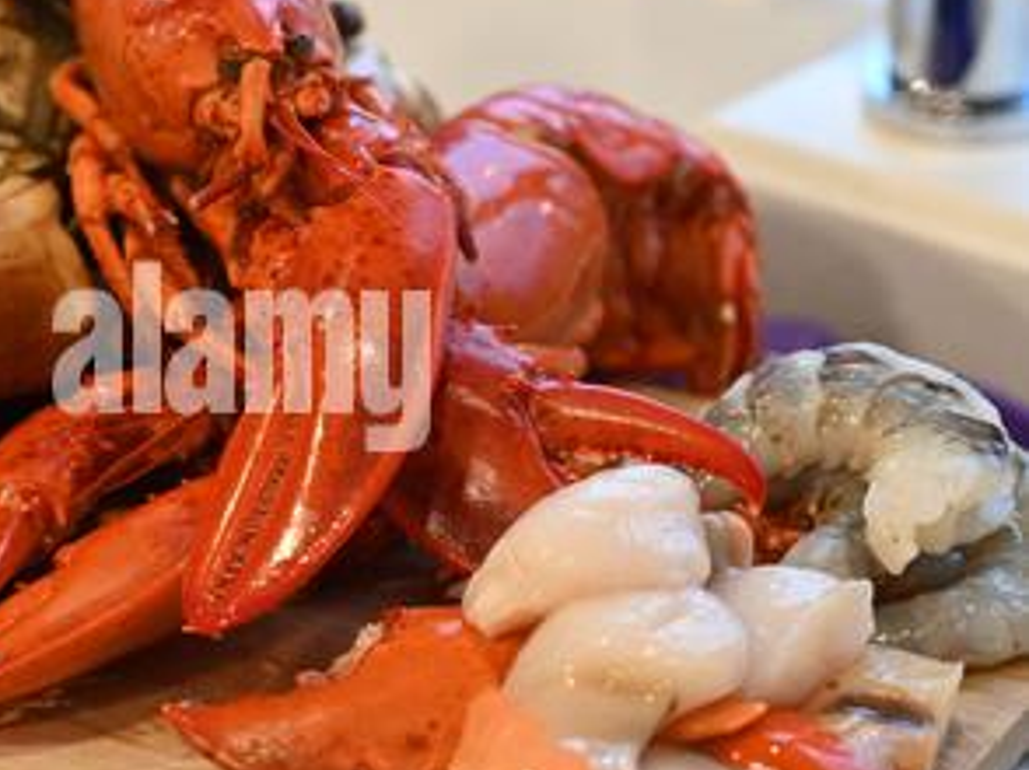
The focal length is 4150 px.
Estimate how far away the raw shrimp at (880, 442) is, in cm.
103.9
